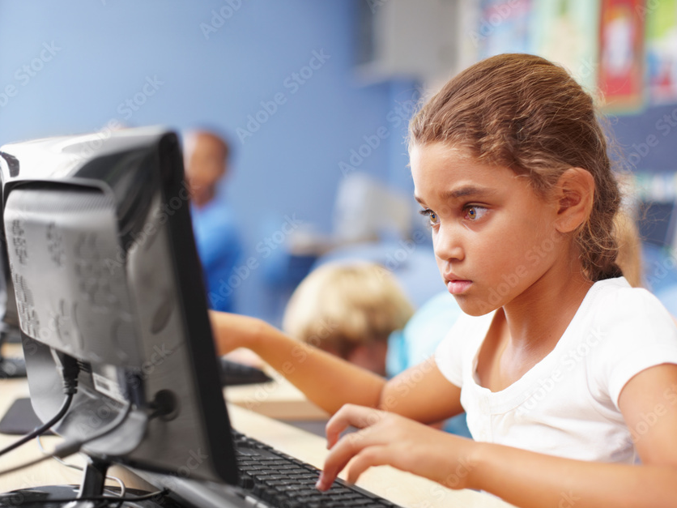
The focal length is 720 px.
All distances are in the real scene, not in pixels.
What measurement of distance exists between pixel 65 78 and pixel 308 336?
3.54 m

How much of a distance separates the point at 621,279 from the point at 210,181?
92.3 inches

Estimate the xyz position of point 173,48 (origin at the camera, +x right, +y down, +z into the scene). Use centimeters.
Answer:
(-109, -137, 481)

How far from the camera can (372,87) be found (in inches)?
211

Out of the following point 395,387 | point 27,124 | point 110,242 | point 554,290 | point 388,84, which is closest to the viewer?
point 110,242

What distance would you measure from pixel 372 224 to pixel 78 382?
3.90 meters

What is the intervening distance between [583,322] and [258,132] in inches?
176

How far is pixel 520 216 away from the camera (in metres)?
0.73

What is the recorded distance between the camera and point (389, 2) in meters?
4.62

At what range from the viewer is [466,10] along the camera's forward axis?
4.14 m

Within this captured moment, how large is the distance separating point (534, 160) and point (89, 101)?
171 inches

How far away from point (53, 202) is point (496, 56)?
506 millimetres

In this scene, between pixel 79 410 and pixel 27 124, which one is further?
pixel 27 124

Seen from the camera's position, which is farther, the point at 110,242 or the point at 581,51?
the point at 581,51

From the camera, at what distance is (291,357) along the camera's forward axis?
99 centimetres

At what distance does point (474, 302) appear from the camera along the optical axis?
0.75 meters

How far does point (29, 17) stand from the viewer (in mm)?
4428

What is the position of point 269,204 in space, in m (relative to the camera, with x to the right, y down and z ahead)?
(-0.49, -0.35, 5.12)

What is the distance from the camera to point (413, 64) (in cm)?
462

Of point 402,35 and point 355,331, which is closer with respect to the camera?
point 355,331

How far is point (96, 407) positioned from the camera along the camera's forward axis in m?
0.65

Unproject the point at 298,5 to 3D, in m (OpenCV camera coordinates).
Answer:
(-0.28, -1.75, 5.11)

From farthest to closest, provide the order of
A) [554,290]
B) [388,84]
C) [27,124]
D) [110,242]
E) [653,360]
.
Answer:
[388,84]
[27,124]
[554,290]
[653,360]
[110,242]
